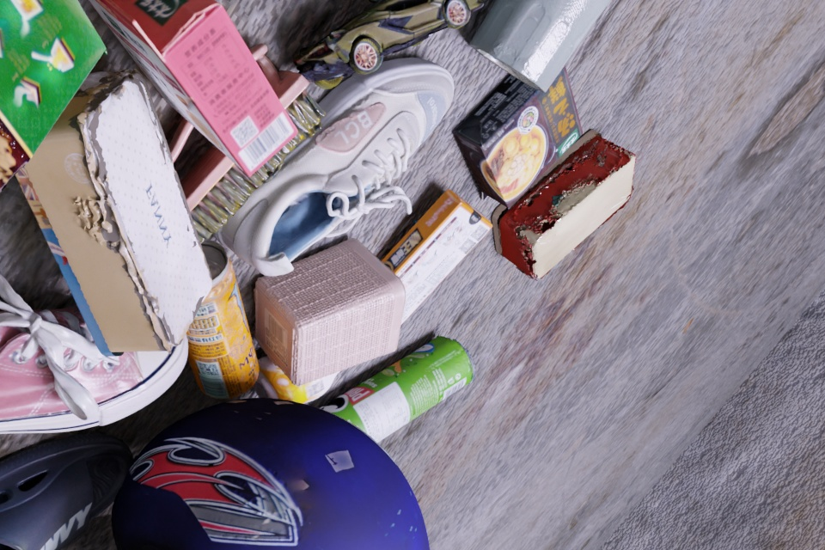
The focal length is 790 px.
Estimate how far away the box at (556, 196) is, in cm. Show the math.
Opposite edges: (504, 257), (626, 149)
True size across the line of sight ~ 18.6 cm
Apparent size = sqrt((626 - 504)**2 + (257 - 149)**2) = 163 px
Depth = focal length * true size / apparent size = 790 * 18.6 / 163 = 90.1 cm
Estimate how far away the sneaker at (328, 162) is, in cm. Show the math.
Opposite edges: (432, 61), (266, 275)
True size across the line of sight ~ 21.5 cm
Apparent size = sqrt((432 - 266)**2 + (275 - 61)**2) = 271 px
Depth = focal length * true size / apparent size = 790 * 21.5 / 271 = 62.7 cm
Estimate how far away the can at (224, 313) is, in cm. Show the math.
Opposite edges: (202, 243), (240, 396)
True size across the line of sight ~ 13.1 cm
Apparent size = sqrt((240 - 202)**2 + (396 - 243)**2) = 158 px
Depth = focal length * true size / apparent size = 790 * 13.1 / 158 = 65.5 cm
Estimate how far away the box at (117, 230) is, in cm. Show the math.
Opposite edges: (73, 97), (171, 348)
True size across the line of sight ~ 17.0 cm
Apparent size = sqrt((171 - 73)**2 + (348 - 97)**2) = 269 px
Depth = focal length * true size / apparent size = 790 * 17.0 / 269 = 49.9 cm
